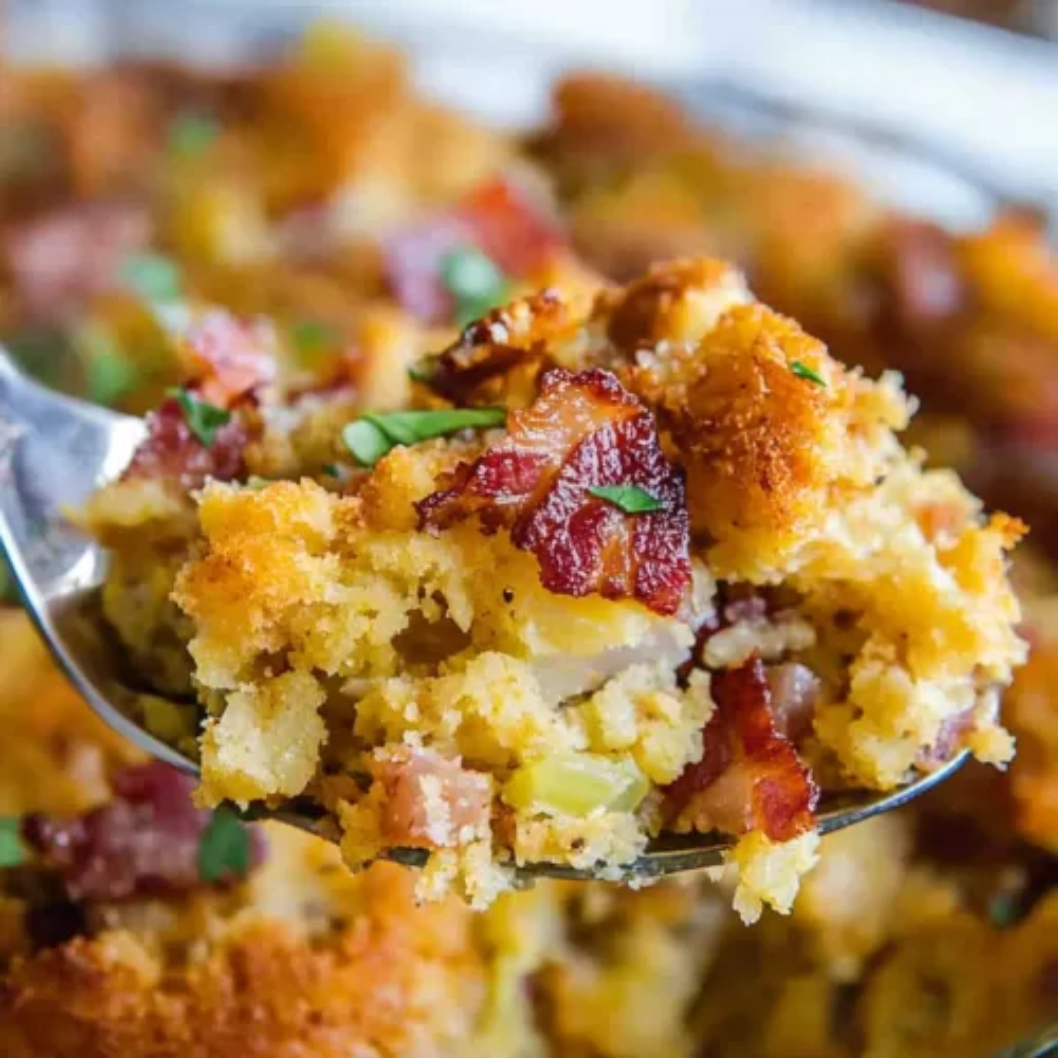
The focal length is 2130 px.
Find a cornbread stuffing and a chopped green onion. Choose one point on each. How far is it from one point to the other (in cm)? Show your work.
Cornbread stuffing: at (576, 591), depth ≈ 18.9 cm
Chopped green onion: at (411, 428), depth ≈ 20.7 cm
Gap in the image plane ≈ 2.2 cm
Depth gap = 20.7 - 18.9 = 1.8 cm
Total distance = sqrt(gap in the image plane^2 + depth gap^2) = sqrt(2.2^2 + 1.8^2) = 2.8 cm
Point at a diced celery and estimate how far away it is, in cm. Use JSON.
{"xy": [576, 786], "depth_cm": 19.3}
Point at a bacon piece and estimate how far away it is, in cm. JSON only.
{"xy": [563, 502], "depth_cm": 19.0}
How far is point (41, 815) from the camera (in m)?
0.232
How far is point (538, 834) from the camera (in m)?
0.190
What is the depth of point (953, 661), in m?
0.200
